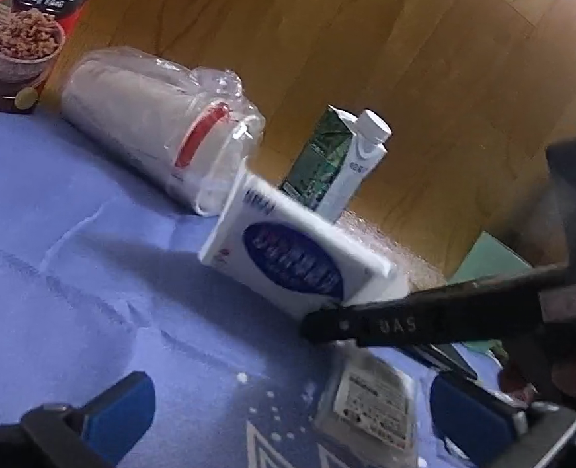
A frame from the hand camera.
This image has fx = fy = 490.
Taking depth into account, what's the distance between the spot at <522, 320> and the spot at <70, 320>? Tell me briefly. Straight line: 18.7 cm.
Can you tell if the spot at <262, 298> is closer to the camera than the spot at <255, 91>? Yes.
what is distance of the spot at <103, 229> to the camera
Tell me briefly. The spot at <103, 229> sits about 27.2 cm away.
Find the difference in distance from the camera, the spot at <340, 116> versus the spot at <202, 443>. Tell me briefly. Around 21.8 cm, I think.
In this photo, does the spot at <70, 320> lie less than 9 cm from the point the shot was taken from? No.
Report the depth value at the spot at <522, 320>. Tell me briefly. It's about 18.1 cm away.
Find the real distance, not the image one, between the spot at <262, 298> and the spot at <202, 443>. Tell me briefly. It comes to 13.3 cm.
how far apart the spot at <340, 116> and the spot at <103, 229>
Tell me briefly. Roughly 21.4 cm in a straight line.
